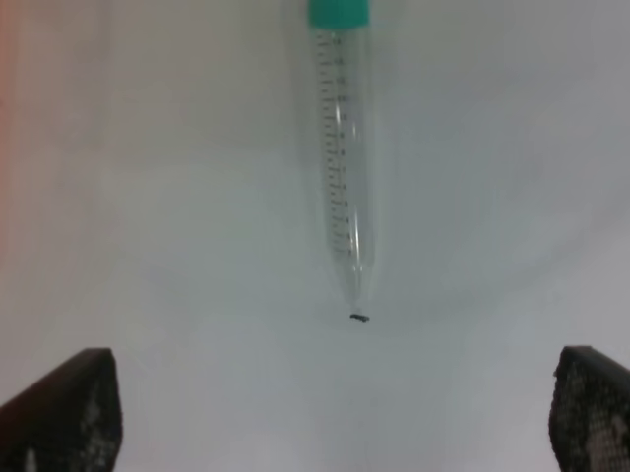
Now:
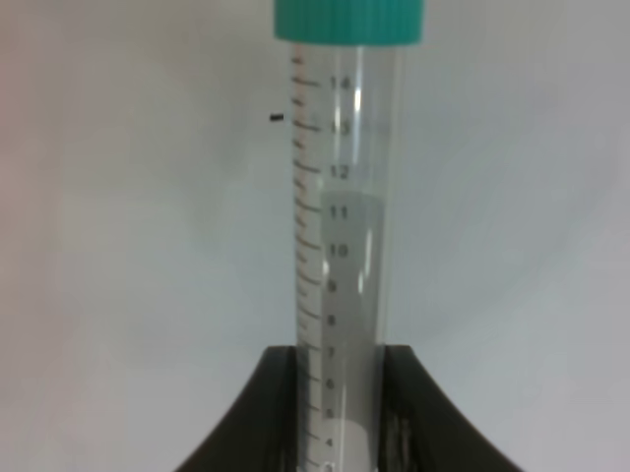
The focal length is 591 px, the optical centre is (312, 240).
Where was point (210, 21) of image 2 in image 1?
out of view
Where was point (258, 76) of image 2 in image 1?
out of view
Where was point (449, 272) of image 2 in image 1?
[509, 158]
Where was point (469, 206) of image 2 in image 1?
[533, 86]
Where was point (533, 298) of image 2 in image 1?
[596, 185]
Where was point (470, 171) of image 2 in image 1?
[536, 48]
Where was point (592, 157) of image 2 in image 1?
out of view
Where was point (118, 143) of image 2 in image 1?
[174, 21]
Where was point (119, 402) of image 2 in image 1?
[176, 288]
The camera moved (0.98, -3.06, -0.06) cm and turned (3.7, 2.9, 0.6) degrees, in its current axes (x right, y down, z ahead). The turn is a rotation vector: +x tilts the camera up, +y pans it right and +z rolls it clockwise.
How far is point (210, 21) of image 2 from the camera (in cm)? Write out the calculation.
Same point in image 1: out of view, so can't triangulate
Estimated depth ≈ 21.9 cm
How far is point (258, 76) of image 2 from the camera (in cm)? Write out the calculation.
Same point in image 1: out of view, so can't triangulate
Estimated depth ≈ 22.3 cm
